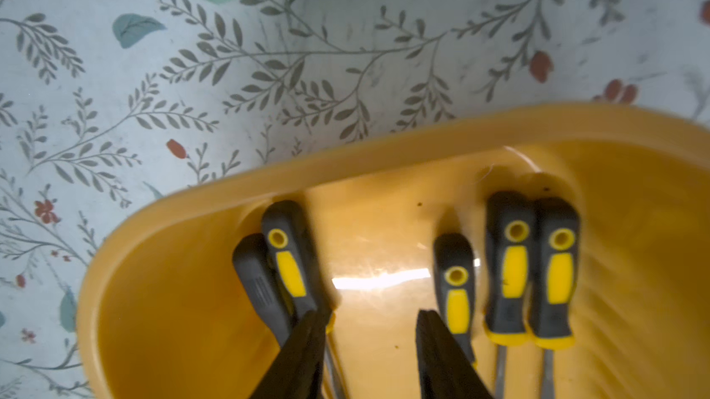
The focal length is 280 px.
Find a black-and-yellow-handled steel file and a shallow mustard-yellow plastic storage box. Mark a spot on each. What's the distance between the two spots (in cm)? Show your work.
Black-and-yellow-handled steel file: at (455, 279), depth ≈ 11.1 cm
Shallow mustard-yellow plastic storage box: at (680, 316), depth ≈ 7.9 cm
Gap in the image plane ≈ 5.4 cm
Depth gap = 11.1 - 7.9 = 3.2 cm
Distance = sqrt(gap in the image plane^2 + depth gap^2) = sqrt(5.4^2 + 3.2^2) = 6.3 cm
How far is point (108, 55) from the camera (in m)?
0.123
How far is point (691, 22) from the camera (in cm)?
9.8
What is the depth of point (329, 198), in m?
0.125
